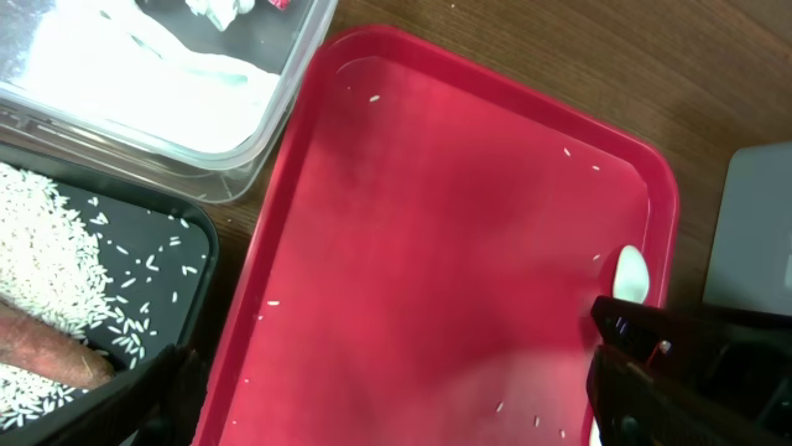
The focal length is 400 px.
Q: Exercise: find the lateral displacement from the fingertips to the carrot-like stick @ [40, 351]. [cm] Tell me briefly.
A: Something like 16.9 centimetres left.
Q: Tell me whether the jaws would still fall short of the carrot-like stick @ [40, 351] once pushed 4 centimetres along their axis.
A: Yes.
